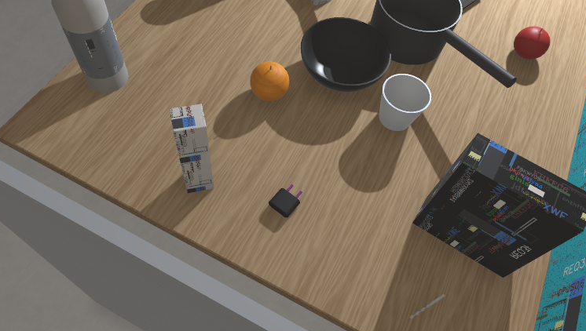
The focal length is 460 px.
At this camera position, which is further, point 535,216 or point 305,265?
point 305,265

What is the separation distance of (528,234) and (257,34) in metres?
0.64

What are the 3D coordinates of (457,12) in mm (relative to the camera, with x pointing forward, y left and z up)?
(937, -333, 311)

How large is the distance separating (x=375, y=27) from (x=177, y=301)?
0.65 m

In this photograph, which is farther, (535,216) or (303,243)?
(303,243)

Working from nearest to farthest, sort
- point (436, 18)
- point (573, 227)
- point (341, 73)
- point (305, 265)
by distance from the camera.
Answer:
point (573, 227), point (305, 265), point (341, 73), point (436, 18)

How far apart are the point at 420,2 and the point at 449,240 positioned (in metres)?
0.55

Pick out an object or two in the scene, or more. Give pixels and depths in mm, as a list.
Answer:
- box (192, 147): 656 mm
- pot (425, 12): 1029 mm
- cup (404, 99): 887 mm
- plug (284, 201): 763 mm

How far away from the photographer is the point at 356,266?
0.74 m

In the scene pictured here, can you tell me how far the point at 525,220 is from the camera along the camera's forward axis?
0.62m

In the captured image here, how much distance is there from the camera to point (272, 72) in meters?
0.83

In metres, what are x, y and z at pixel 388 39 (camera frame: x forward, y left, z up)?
(0.931, -0.192, 0.254)

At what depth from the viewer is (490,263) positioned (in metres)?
0.74

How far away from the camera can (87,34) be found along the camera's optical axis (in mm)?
732

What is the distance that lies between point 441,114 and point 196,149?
1.640ft

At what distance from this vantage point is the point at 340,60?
94.7cm

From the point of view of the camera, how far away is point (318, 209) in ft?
2.56

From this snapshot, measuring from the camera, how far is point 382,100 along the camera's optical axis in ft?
2.74
